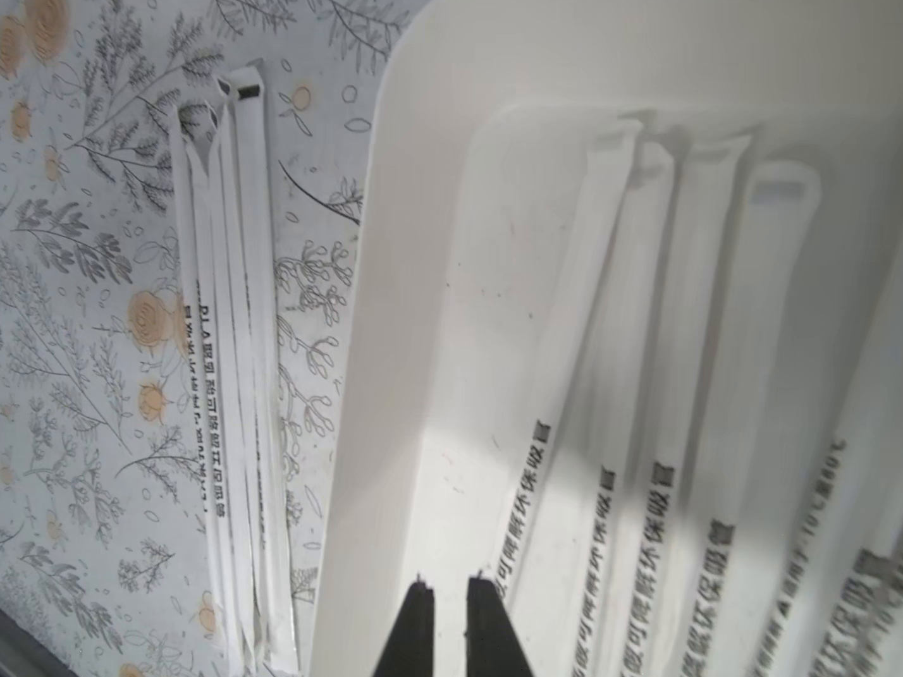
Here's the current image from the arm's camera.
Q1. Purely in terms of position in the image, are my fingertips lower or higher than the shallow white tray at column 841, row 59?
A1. In the image, the fingertips appear lower than the shallow white tray at column 841, row 59.

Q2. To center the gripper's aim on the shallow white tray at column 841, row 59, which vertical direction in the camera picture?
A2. Move the hand up.

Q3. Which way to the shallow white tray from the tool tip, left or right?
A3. For the shallow white tray, it's right.

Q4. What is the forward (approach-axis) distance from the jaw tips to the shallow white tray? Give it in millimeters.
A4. 45 millimeters ahead.

